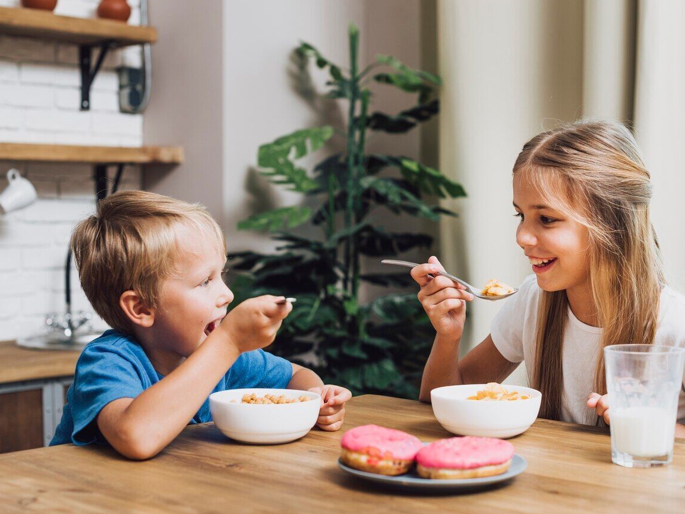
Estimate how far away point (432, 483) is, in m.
0.917
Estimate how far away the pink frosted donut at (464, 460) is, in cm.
93.0
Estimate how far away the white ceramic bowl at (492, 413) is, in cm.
114.7
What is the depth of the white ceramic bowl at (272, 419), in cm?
114.4
